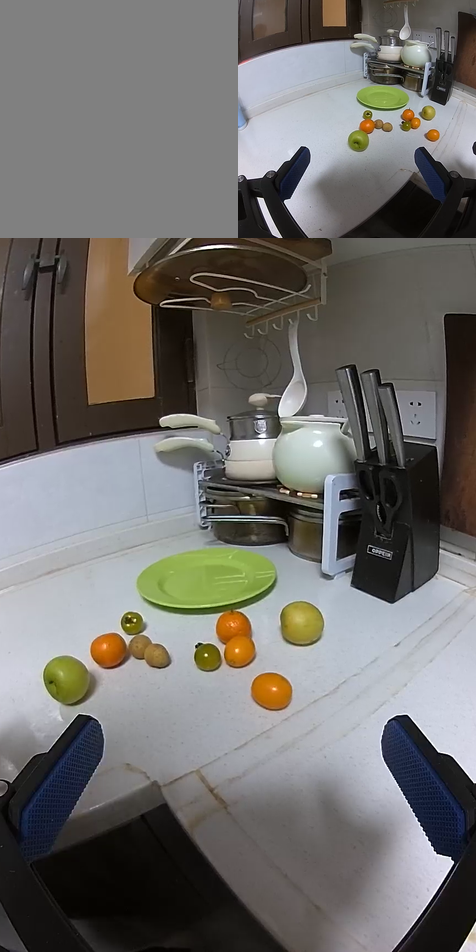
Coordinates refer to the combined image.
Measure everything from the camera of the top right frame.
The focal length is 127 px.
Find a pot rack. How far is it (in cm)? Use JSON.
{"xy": [426, 75], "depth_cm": 48.0}
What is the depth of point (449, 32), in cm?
45.1
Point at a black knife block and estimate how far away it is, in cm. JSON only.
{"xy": [443, 87], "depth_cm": 46.6}
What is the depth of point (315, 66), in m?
0.575
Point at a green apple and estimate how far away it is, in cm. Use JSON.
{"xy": [358, 140], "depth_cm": 27.5}
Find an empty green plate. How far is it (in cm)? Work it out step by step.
Pixel: (383, 97)
Opposite edges: (356, 96), (409, 99)
Size in pixels = √((409 - 356)² + (99 - 96)²) = 53 px
Actual size ≈ 21.8 cm
Distance from the camera = focal length × actual size / size in pixels = 127 × 21.8 / 53 = 52.2 cm
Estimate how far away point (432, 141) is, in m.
0.309
